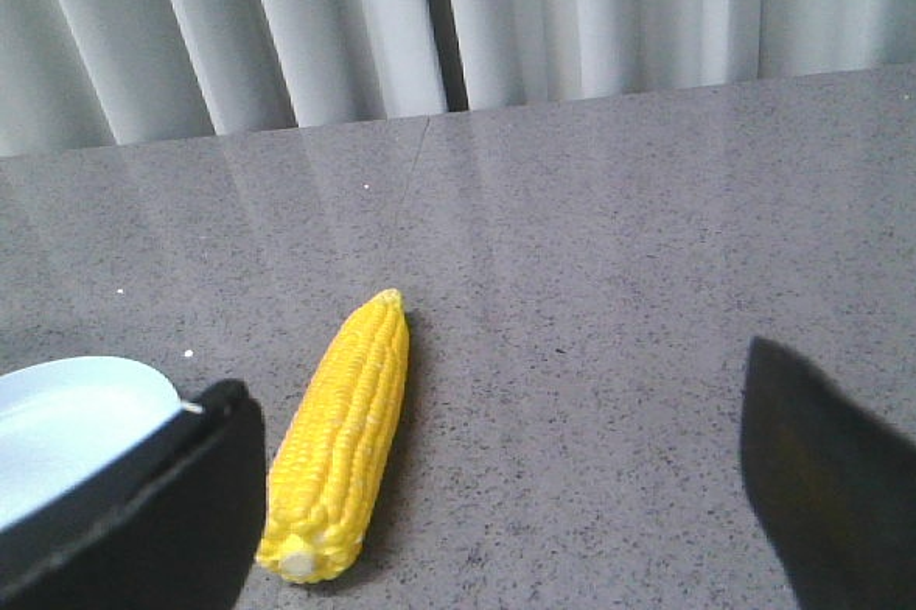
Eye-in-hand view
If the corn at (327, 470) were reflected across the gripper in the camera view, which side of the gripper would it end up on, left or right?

Right.

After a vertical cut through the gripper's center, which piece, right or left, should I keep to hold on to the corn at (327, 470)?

Left.

